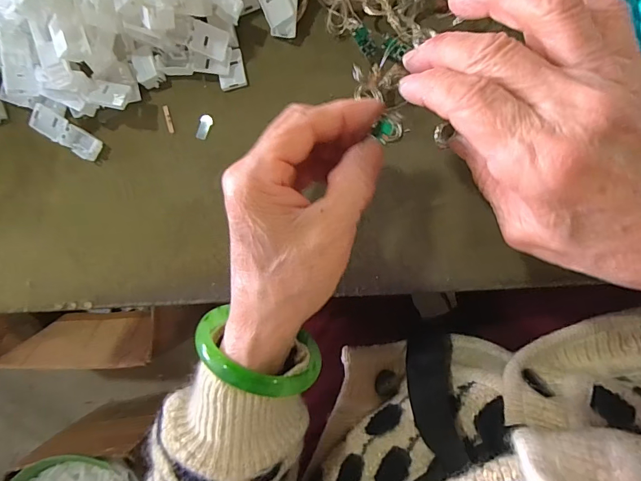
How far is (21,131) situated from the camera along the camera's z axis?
0.993 ft

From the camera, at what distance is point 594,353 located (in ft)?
1.018

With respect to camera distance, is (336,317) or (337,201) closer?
(337,201)

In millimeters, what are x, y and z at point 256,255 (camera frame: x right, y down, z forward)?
(-30, 7, 183)

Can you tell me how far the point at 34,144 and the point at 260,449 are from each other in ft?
0.941

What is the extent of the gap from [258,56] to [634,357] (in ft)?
1.147

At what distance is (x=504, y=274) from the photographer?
0.874ft

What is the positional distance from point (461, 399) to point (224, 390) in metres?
0.169

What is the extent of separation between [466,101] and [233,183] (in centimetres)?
10.3

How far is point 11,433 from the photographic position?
110.2 centimetres

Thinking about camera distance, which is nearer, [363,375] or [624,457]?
[624,457]

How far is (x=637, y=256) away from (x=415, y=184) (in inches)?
5.19

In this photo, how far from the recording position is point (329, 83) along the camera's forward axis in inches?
11.08

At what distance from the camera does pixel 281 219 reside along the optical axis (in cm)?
18.2

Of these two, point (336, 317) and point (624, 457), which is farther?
point (336, 317)

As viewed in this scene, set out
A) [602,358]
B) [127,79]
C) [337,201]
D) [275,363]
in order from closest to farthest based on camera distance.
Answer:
[337,201] < [275,363] < [127,79] < [602,358]

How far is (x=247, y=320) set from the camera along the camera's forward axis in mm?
196

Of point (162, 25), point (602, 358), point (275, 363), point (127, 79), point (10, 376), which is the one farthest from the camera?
point (10, 376)

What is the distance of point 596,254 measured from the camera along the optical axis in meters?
0.167

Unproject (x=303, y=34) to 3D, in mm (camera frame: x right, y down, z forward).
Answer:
(-13, -146, 282)

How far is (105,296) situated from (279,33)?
0.768 ft

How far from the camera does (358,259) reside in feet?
0.905

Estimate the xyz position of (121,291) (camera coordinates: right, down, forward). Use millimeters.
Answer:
(-152, 39, 291)
